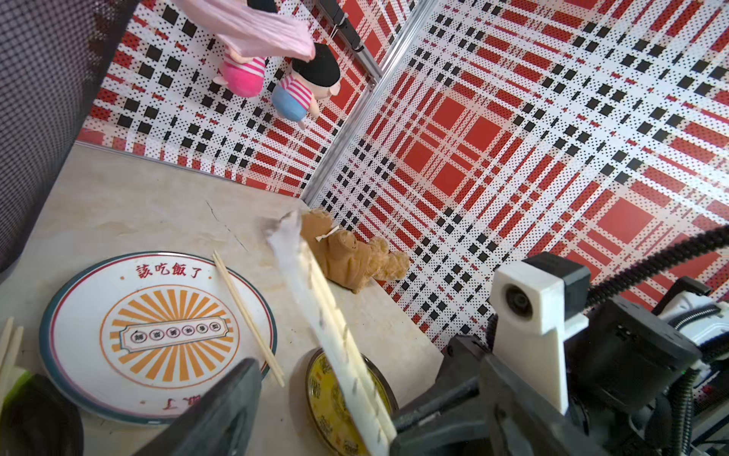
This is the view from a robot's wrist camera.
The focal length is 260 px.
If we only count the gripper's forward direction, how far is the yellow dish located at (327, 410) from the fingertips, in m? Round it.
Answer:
Looks like 0.12m.
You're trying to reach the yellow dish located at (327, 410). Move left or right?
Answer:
Left, judging by the image.
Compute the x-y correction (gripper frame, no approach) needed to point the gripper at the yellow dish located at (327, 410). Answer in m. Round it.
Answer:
Go 0.05m left and 0.24m down.
